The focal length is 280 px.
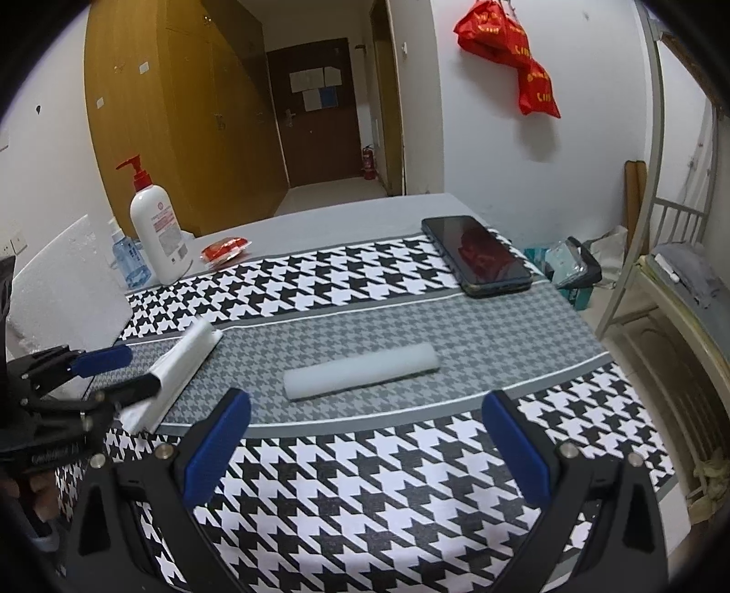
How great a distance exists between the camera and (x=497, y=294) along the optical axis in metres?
0.243

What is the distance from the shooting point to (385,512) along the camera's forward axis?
12.1 centimetres

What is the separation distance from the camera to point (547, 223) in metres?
1.286

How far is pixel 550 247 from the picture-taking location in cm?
133.5

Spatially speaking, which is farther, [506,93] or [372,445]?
[506,93]

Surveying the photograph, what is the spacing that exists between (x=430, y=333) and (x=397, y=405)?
0.070m

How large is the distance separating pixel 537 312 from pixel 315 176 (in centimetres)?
381.9

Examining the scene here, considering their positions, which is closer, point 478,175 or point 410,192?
point 478,175

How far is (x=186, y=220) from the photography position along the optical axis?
1.231 m

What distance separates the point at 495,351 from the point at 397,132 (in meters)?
2.656

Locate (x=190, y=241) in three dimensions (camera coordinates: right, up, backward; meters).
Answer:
(-0.342, 0.134, -0.457)

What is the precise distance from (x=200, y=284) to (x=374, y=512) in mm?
336

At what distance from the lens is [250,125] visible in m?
2.026

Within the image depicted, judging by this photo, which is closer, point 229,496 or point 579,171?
point 229,496

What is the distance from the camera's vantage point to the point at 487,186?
1.158m

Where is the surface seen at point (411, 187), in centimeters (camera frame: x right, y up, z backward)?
(31.4, 83.7, -175.2)

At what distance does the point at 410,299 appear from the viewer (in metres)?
0.253

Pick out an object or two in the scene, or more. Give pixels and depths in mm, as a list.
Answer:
- small blue bottle (128, 260): 335 mm
- dark phone (479, 257): 274 mm
- white foam roll (360, 372): 186 mm
